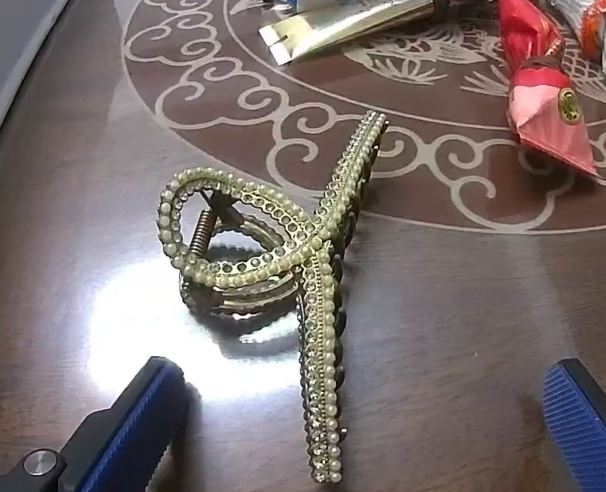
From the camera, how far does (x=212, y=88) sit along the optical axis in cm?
20.6

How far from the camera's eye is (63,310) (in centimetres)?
14.8

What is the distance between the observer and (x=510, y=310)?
14.1 centimetres

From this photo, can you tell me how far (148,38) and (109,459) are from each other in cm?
22.2

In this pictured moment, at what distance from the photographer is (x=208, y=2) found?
0.255m

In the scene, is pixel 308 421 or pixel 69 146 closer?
pixel 308 421

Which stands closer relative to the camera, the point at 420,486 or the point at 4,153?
the point at 420,486

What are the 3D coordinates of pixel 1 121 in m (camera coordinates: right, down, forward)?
(-0.153, -0.060, 0.202)

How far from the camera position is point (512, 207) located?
16.3cm

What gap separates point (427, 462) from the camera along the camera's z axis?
0.387 feet

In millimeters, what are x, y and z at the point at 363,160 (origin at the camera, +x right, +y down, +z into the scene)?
(18, -25, 140)

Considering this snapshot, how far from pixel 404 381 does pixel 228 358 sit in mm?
51

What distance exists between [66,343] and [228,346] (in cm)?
5.6

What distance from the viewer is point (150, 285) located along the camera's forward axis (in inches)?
5.98

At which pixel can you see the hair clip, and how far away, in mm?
(287, 269), 122 mm

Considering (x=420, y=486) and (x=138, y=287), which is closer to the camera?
(x=420, y=486)

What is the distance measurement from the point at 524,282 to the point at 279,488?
0.326 feet

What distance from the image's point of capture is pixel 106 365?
0.451 feet

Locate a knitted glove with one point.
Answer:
(601, 5)

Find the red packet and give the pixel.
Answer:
(543, 83)

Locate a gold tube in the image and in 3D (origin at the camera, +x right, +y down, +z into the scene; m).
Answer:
[349, 25], at (0.021, -0.107, 0.217)
